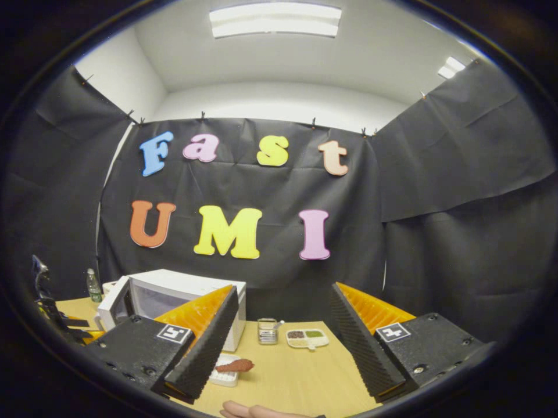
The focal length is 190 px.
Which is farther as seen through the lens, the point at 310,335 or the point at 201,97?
the point at 201,97

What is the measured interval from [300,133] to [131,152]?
3.888 ft

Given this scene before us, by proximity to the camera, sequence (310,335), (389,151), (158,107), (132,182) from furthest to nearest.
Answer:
1. (158,107)
2. (389,151)
3. (132,182)
4. (310,335)

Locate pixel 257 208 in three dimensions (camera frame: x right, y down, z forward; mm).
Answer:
(-120, -2, 1027)

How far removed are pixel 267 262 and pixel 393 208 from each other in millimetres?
803

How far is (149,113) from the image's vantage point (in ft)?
5.212

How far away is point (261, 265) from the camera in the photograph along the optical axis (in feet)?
3.037

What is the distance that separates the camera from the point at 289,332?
60.6cm

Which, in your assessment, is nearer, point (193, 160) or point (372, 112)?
point (193, 160)

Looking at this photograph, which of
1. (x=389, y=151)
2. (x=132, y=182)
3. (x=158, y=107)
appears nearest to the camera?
(x=132, y=182)

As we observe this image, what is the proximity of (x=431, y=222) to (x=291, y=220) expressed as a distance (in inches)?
29.50

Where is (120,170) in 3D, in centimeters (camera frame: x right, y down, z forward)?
(-100.9, -28.8, 83.8)

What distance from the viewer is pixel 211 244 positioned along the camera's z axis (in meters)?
0.932

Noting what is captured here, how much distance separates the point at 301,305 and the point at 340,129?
1391 mm

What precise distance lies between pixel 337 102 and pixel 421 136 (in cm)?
148.4

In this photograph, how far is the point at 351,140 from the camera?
1238 millimetres

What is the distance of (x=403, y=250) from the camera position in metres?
0.831

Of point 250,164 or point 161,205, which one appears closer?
point 161,205

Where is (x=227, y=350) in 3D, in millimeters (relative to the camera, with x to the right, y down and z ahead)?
(-165, 515, 415)

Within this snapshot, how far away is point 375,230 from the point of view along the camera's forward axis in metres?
1.021

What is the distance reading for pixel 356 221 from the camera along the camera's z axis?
1.043m

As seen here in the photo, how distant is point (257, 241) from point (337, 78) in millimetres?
2560

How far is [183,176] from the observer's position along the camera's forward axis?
1.007 metres
